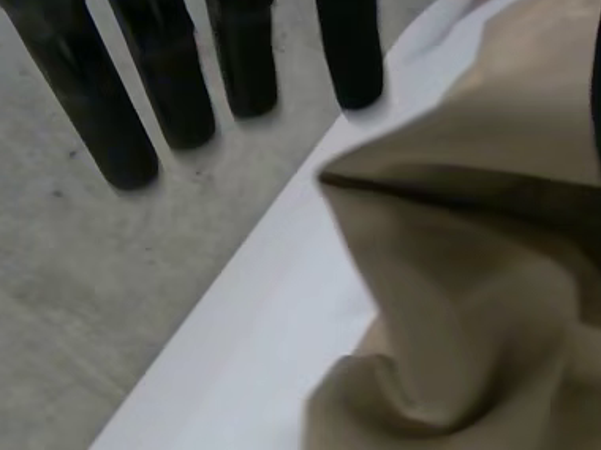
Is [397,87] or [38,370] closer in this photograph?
[38,370]

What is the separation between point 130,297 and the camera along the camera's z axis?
1.819 feet

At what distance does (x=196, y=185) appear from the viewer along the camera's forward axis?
2.049 feet

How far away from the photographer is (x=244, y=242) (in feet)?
2.068

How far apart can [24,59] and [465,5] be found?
0.435 metres

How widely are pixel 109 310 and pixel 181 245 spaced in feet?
0.302

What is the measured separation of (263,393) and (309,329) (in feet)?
0.140

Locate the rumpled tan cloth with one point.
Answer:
[475,416]

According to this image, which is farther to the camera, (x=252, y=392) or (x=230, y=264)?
(x=230, y=264)

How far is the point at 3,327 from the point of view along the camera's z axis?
0.492 m

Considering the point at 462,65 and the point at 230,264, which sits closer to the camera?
the point at 462,65

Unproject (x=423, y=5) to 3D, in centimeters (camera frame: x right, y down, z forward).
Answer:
(18.0, -31.9, 92.1)

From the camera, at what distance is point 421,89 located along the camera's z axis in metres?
0.539

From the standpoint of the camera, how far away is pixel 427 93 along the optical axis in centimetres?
51.5

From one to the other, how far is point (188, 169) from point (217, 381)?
29.1cm

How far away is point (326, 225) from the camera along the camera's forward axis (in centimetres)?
45.3

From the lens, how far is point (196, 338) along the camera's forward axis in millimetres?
492

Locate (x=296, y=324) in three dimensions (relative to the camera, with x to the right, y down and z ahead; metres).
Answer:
(-0.002, 0.057, 0.349)
